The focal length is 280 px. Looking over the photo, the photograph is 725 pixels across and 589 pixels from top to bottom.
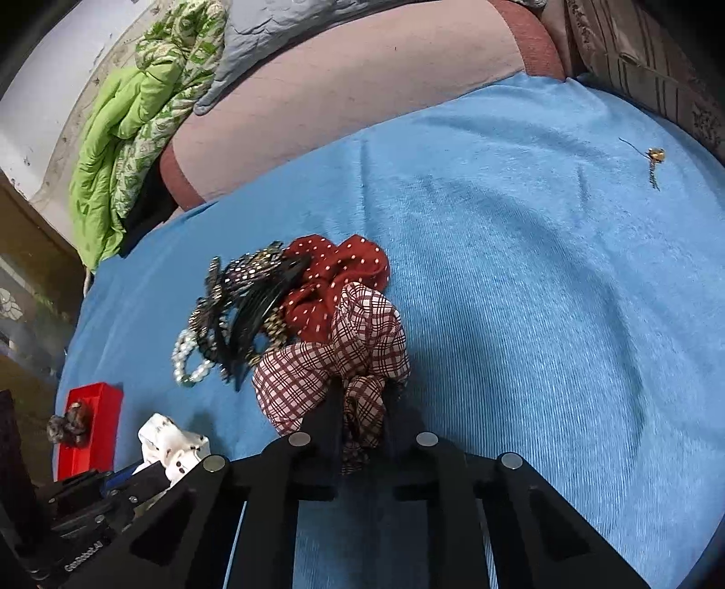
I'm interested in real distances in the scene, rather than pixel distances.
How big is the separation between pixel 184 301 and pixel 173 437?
0.628 feet

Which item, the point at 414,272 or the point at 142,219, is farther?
the point at 142,219

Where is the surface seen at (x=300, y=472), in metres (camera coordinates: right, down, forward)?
(-0.016, 0.045, 0.067)

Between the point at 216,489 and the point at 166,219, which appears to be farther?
the point at 166,219

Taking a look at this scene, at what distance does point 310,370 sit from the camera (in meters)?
0.10

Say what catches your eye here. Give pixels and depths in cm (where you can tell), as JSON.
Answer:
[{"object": "red dotted scrunchie", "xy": [335, 271], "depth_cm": 14.7}, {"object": "small gold earring", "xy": [655, 156]}, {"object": "red-and-white plaid scrunchie", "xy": [357, 335], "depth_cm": 10.1}]

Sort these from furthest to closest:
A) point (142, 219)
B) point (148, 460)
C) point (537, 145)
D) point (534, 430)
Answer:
point (142, 219) > point (537, 145) > point (148, 460) > point (534, 430)

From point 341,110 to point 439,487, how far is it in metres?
0.45

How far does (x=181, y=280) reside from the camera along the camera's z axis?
0.31 m

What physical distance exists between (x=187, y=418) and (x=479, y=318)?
22.3cm

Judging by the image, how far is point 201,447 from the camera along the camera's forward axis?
5.34 inches

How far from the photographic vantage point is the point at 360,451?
0.338 ft

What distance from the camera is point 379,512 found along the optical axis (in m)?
0.10

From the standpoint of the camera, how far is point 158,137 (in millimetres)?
351

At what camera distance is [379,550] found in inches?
3.69

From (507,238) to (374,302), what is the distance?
0.10 metres

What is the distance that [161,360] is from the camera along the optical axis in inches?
9.45

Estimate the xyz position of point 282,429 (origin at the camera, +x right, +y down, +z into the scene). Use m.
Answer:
(-0.030, 0.048, 0.102)
